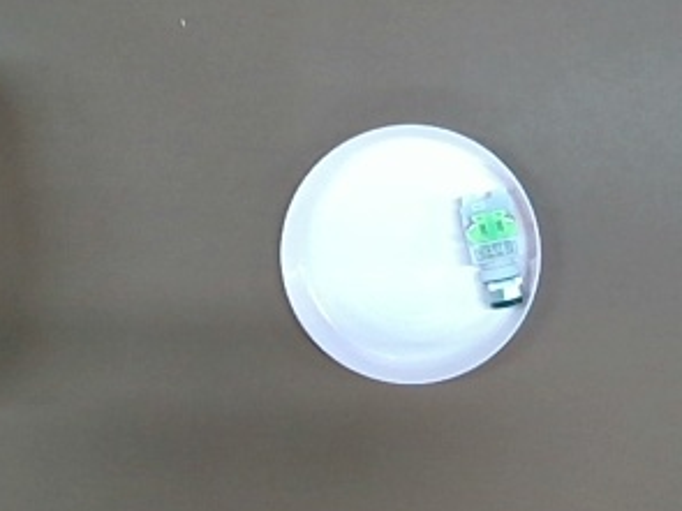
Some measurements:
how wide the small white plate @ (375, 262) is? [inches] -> Approximately 7.3 in.
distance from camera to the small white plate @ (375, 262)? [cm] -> Approximately 64.6 cm.
